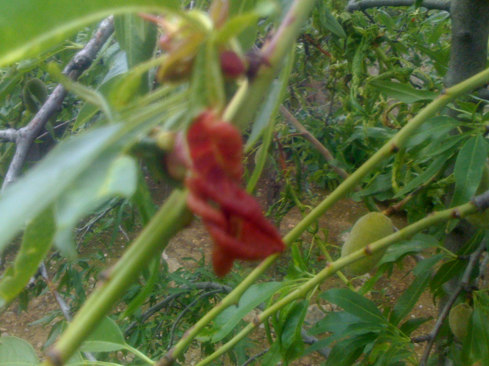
What's the overall length of the green unripe fruit at (365, 238), in mm?
about 34 mm
